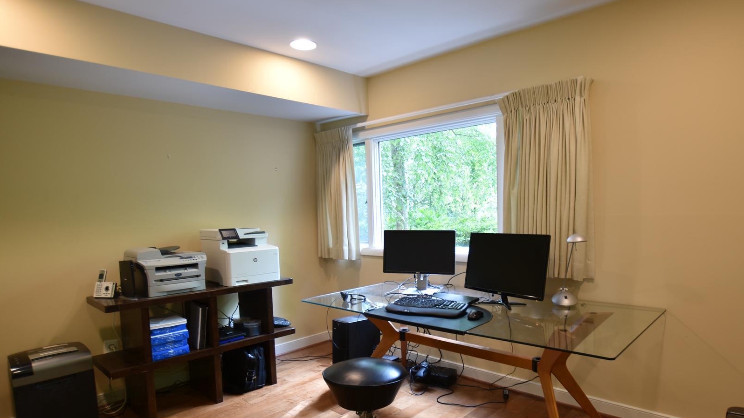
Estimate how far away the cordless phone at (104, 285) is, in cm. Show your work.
Opposite edges: (104, 269), (104, 298)
Physical size across the line of sight ≈ 19.0 cm
Size in pixels = 298 − 269 = 29 px
Focal length ≈ 420 px
Depth = focal length × physical size / size in pixels = 420 × 19.0 / 29 = 275.2 cm
